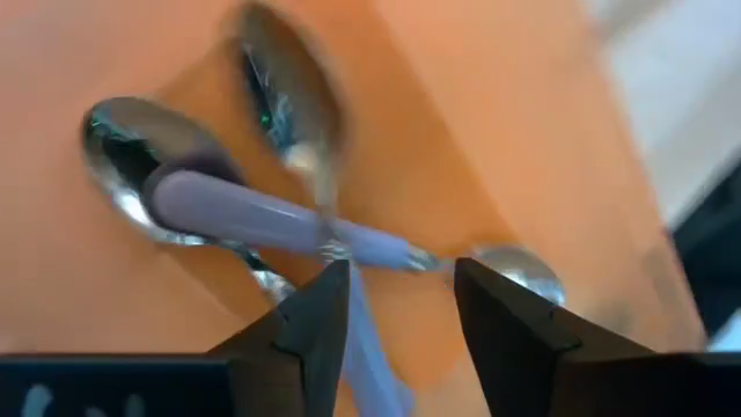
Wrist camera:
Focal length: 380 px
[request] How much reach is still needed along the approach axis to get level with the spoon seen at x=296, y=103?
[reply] That'd be 23 mm.
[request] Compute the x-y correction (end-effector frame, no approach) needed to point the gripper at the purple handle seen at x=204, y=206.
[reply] The offset is 56 mm left and 22 mm up.
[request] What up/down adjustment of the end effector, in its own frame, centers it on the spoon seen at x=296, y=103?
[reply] I'd say 47 mm up.
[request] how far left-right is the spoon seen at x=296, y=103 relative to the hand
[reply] Just about 34 mm left.
